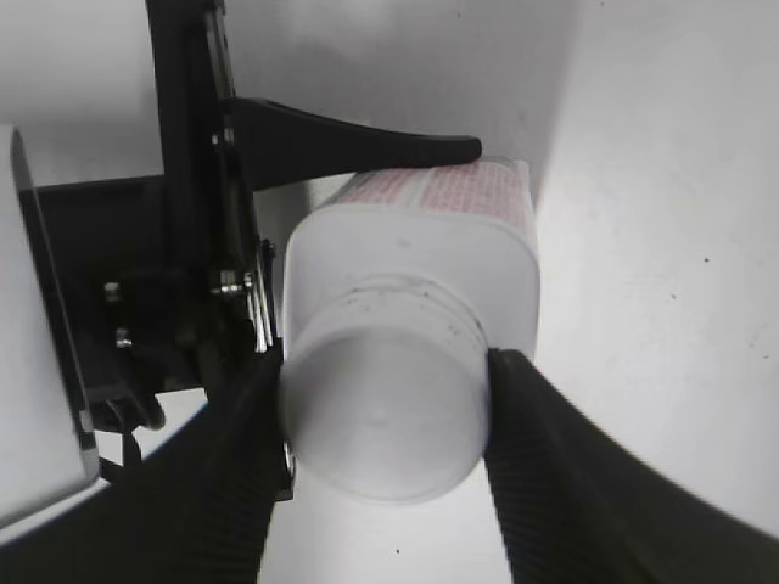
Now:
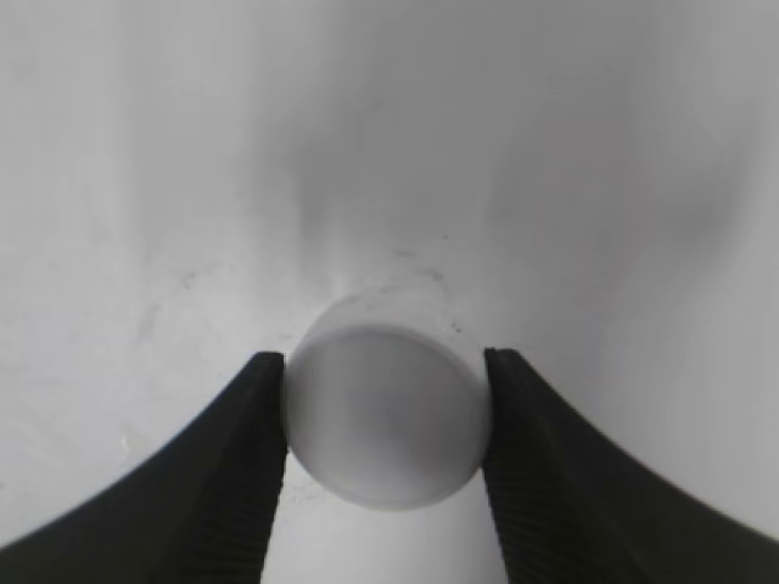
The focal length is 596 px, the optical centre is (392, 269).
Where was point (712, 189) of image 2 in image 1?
out of view
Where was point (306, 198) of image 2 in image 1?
out of view
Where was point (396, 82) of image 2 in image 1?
out of view
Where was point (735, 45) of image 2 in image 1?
out of view
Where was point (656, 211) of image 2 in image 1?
out of view
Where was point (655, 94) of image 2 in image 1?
out of view
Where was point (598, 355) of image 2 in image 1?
out of view
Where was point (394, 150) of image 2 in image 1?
out of view
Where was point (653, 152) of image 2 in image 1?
out of view
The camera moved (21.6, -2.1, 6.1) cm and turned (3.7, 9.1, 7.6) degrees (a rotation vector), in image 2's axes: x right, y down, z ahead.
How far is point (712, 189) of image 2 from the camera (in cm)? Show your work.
In image 1: out of view, so can't triangulate
Depth ≈ 14.0 cm
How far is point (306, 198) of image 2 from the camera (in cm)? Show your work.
In image 1: out of view, so can't triangulate
Depth ≈ 14.4 cm
